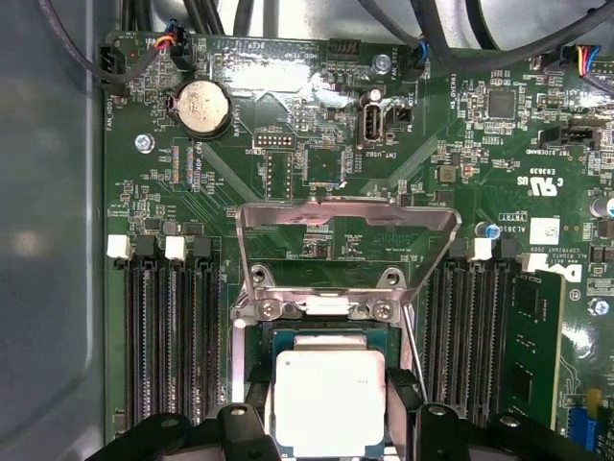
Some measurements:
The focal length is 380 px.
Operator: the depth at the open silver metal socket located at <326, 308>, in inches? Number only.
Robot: 6
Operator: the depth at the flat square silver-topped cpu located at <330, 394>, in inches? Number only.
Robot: 6
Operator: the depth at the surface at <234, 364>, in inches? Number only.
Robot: 6
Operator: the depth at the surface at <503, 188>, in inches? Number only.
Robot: 6
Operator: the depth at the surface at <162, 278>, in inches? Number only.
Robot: 6
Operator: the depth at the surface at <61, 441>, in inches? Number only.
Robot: 5
